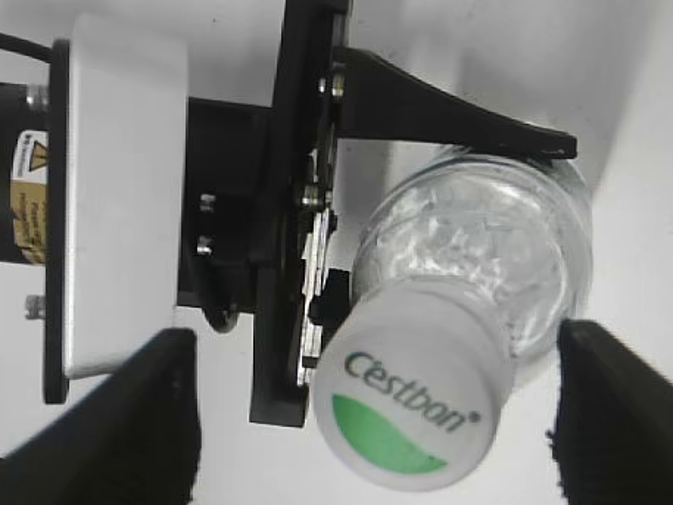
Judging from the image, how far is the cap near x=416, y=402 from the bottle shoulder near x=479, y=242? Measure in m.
0.058 meters

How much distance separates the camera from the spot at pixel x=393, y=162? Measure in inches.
11.4 inches

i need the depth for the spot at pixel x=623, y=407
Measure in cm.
9.0 centimeters

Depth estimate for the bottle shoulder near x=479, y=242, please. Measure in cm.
16.4 centimeters

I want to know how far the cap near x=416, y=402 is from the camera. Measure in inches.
4.6 inches

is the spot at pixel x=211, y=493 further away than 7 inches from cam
yes

